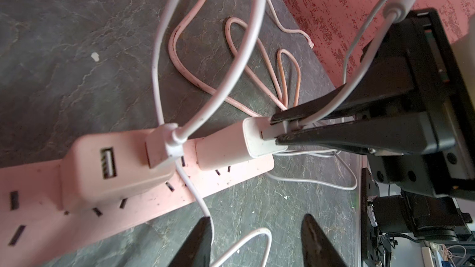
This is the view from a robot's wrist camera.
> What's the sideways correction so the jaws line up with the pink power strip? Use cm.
left by 10.7 cm
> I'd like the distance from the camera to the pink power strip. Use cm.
9.3 cm
